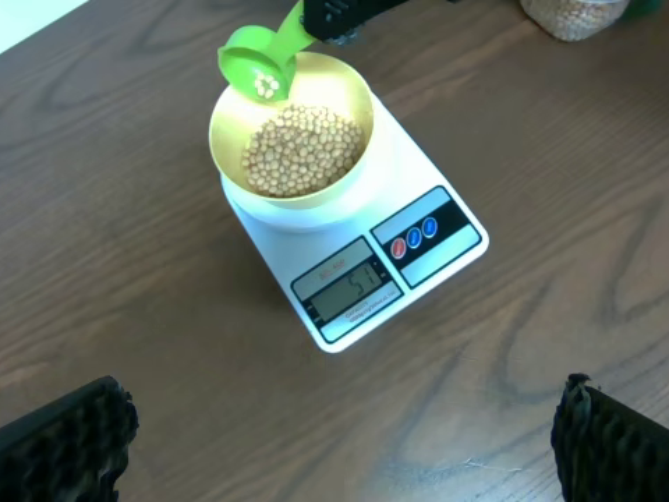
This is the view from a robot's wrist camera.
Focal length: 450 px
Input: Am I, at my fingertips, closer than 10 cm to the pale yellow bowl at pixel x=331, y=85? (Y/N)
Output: N.
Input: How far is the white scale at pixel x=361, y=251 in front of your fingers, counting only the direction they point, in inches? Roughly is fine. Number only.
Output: 9
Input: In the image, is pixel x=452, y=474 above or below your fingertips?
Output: Below.
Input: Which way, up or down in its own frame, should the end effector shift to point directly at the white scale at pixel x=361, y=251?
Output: down
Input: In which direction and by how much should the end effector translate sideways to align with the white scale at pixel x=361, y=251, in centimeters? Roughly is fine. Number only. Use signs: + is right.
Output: 1
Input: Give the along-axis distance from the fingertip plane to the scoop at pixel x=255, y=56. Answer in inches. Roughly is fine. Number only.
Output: 8
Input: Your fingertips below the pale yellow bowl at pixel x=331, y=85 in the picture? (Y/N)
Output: Y.
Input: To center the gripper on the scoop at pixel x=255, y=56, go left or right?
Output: left
